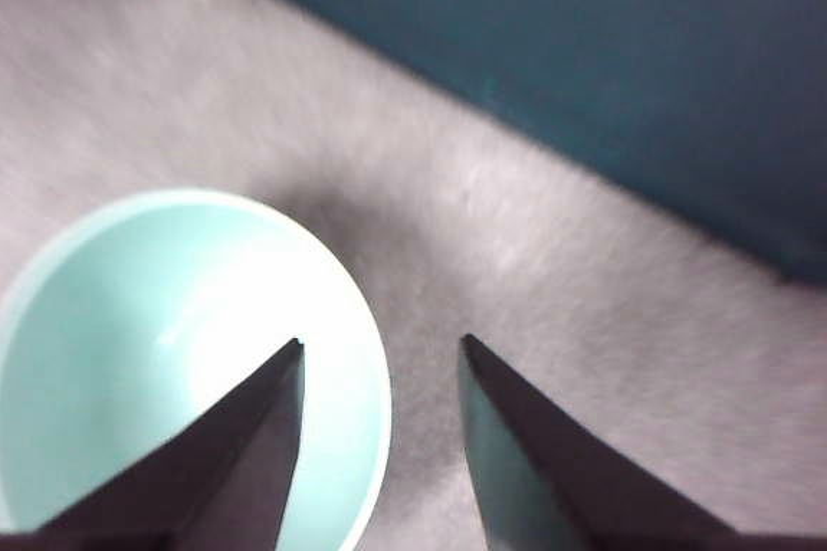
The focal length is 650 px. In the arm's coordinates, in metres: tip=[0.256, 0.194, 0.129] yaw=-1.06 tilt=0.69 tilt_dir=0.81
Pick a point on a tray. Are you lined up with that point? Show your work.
Tray: at (554, 32)
Spot straight below the gripper: (449, 376)
Offset right in the picture ≈ 0.041 m
Offset up in the picture ≈ 0.118 m
Picture right, in the arm's axes = (cos(yaw), sin(yaw)) = (cos(-1.06), sin(-1.06)) = (0.489, -0.872)
Picture up, in the arm's axes = (-sin(yaw), cos(yaw)) = (0.872, 0.489)
Move = offset right × picture right + offset up × picture up = 0.041 × (0.489, -0.872) + 0.118 × (0.872, 0.489) = (0.123, 0.022) m
Goal = tip + move = (0.256, 0.194) + (0.123, 0.022) = (0.379, 0.216) m
Length of the move = √(0.123² + 0.022²) = 0.125 m
Lined up (within 0.02 m)? 0.125 ≥ 0.02, so no
